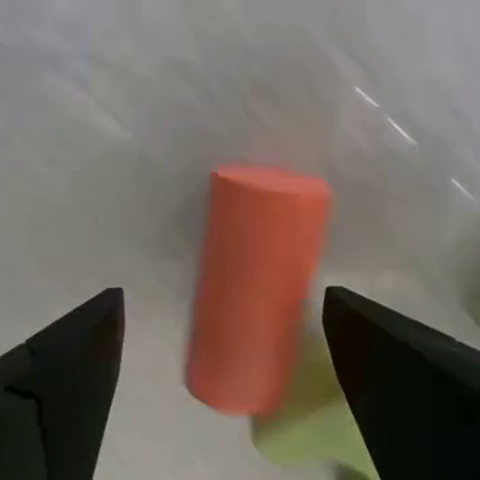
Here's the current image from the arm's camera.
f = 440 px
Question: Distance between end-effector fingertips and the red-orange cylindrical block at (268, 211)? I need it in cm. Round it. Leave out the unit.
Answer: 3

